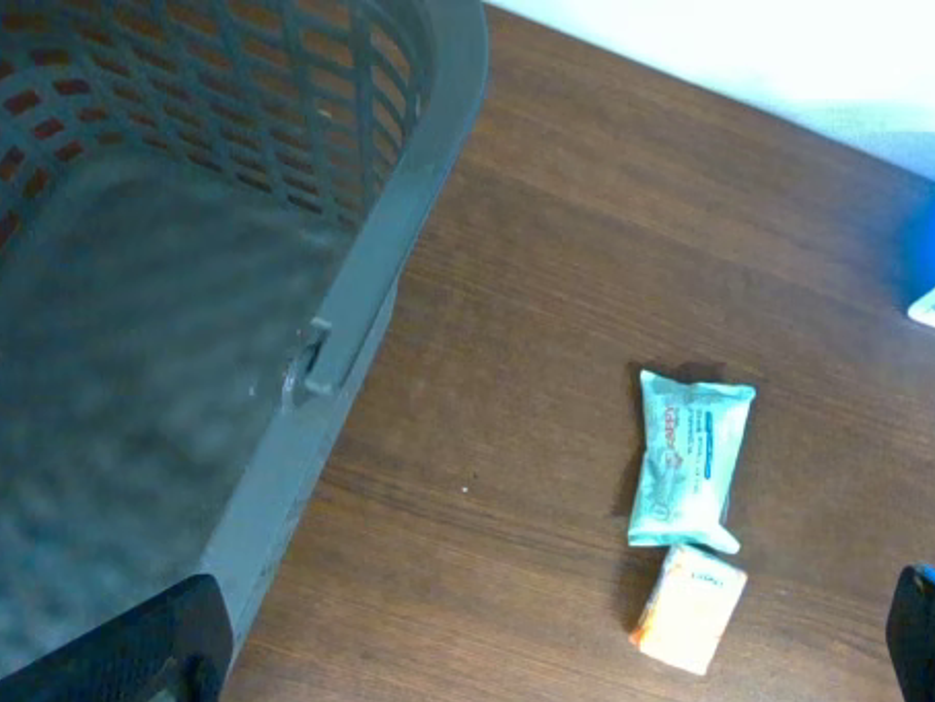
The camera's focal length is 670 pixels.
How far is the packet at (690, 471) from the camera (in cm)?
49.1
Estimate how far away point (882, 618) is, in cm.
50.9
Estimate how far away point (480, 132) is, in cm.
53.8
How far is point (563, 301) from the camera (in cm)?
51.9
